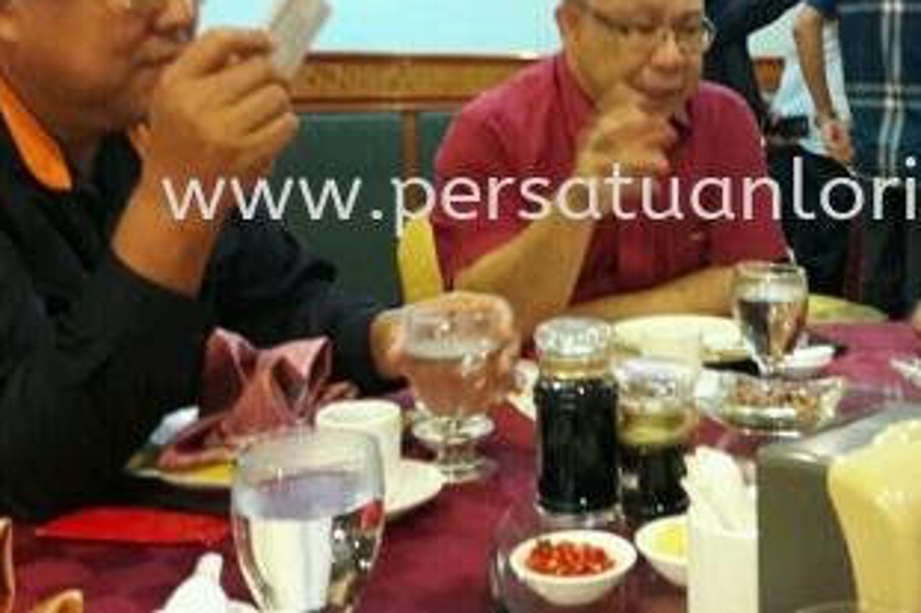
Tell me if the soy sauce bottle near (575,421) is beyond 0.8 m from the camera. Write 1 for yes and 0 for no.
1
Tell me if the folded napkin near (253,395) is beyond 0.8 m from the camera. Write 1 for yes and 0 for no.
1
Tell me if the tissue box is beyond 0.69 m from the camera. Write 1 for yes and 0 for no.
1
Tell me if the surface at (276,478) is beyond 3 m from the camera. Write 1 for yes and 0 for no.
0
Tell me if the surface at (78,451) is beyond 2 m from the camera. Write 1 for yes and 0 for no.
0
